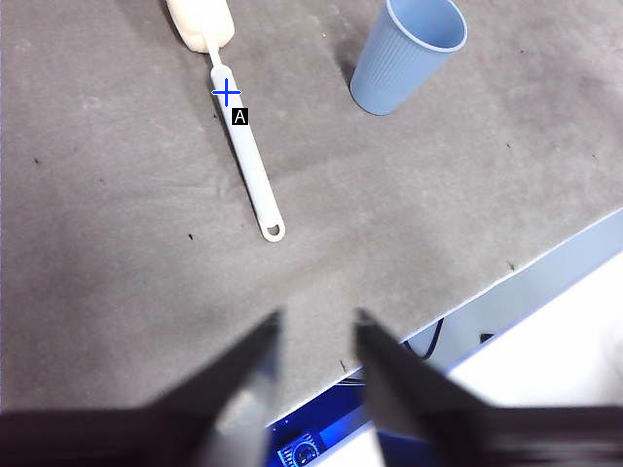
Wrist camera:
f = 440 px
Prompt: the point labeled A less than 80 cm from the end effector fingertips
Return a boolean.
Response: True

